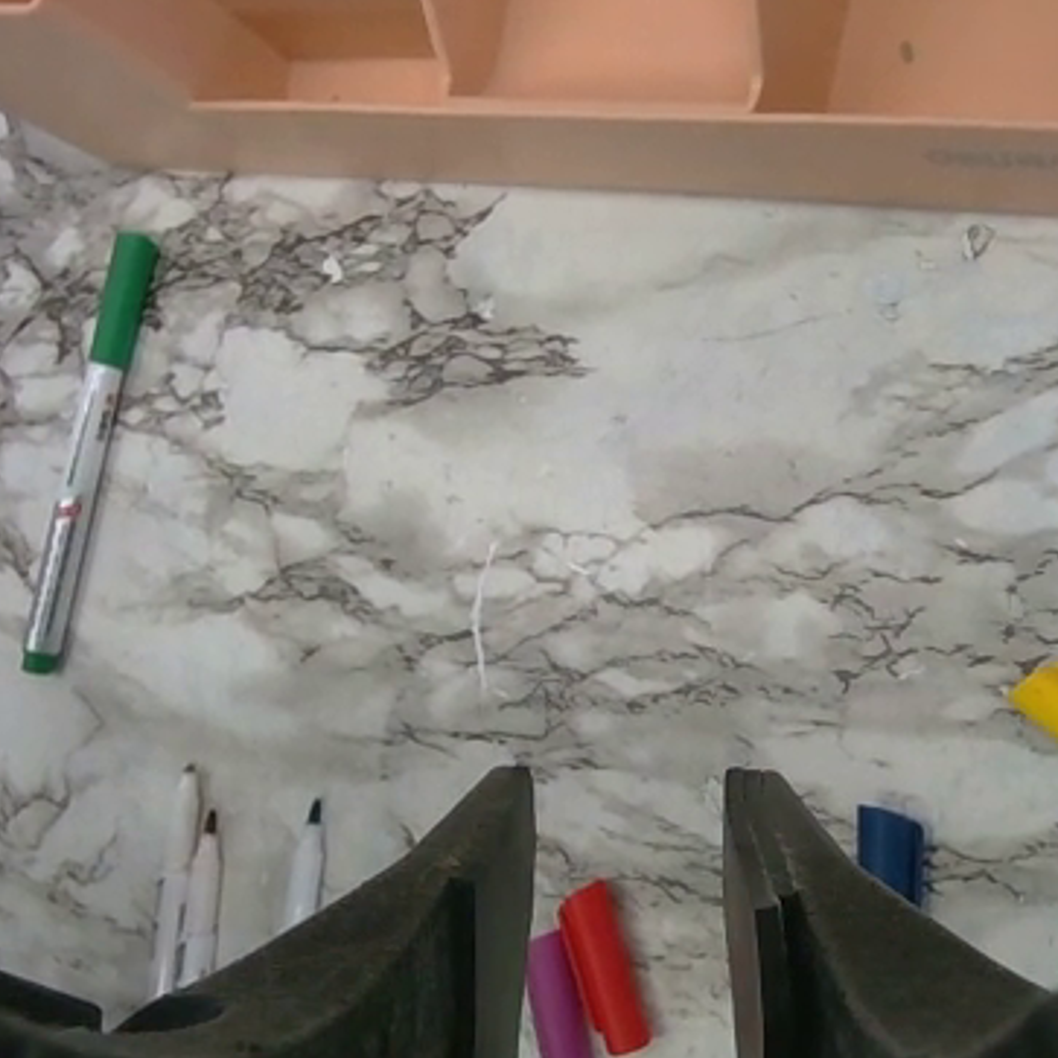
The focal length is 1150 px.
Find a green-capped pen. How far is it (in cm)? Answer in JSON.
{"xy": [135, 252], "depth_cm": 35.1}
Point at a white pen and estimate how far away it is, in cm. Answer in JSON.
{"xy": [310, 855], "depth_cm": 32.3}
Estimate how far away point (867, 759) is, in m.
0.27
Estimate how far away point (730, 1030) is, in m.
0.28
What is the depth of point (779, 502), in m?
0.28
